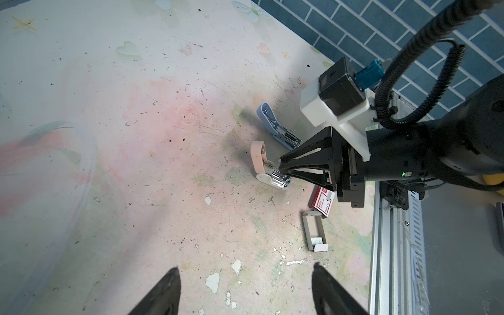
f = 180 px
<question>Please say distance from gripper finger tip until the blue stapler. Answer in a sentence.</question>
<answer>The distance separating the blue stapler from the fingertips is 27.7 centimetres.</answer>
